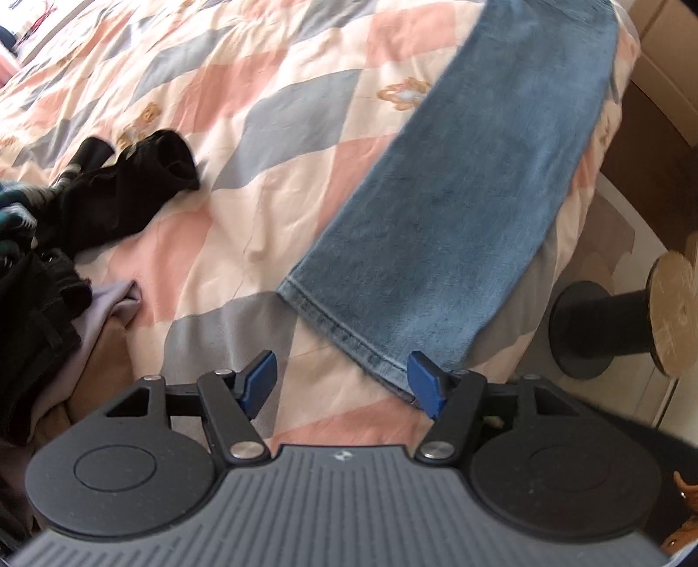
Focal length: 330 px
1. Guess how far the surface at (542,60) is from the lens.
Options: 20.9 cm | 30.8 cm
30.8 cm
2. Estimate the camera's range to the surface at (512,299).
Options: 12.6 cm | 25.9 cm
25.9 cm
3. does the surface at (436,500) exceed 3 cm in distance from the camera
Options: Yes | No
Yes
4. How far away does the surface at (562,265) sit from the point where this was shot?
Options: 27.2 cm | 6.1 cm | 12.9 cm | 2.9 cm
27.2 cm
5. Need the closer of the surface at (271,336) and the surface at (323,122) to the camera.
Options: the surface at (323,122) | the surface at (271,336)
the surface at (271,336)
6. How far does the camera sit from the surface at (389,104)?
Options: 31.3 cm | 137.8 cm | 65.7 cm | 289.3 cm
31.3 cm
